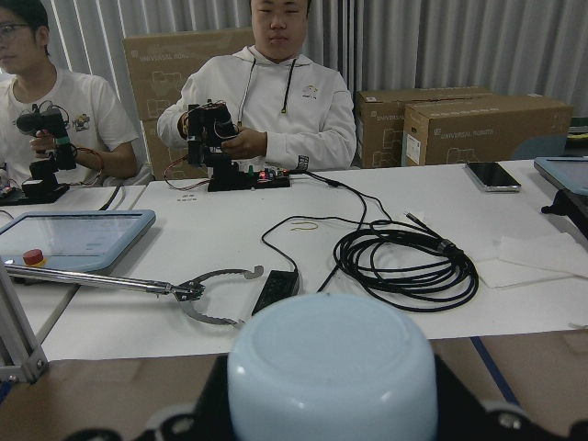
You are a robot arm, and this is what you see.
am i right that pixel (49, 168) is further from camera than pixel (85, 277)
Yes
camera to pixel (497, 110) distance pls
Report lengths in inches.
About 97.2 in
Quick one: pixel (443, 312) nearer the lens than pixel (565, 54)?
Yes
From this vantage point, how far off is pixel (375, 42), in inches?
About 116.5 in
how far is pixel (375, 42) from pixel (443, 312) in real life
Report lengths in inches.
About 108.0 in
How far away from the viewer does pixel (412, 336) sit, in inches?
About 4.8 in
